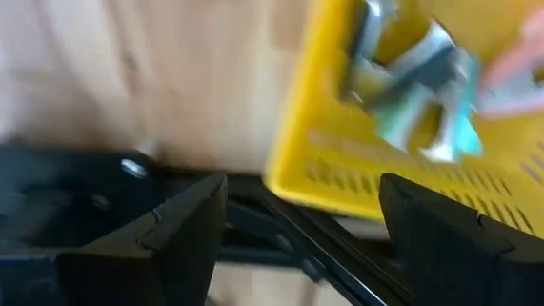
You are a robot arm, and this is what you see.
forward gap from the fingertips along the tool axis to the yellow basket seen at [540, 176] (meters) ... 0.056
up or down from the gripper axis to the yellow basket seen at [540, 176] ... down
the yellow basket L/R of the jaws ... right
